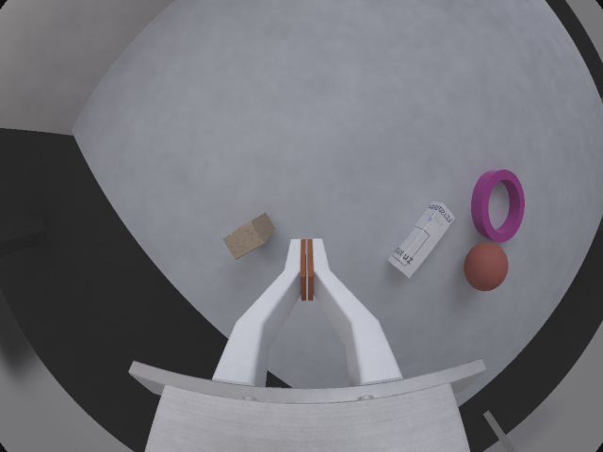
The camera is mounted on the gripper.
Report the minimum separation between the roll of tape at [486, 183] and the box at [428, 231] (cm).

4.7

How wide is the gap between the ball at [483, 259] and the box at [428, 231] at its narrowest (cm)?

5.5

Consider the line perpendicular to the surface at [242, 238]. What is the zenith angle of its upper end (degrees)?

0

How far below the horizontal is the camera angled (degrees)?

80

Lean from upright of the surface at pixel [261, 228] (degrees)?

0

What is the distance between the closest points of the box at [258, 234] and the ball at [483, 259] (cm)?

24.9

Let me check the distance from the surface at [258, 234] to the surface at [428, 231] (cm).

18.9

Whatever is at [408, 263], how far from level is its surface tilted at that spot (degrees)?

0

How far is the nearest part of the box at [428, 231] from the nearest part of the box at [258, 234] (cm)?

14.3

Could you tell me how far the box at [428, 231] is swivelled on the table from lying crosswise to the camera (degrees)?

52

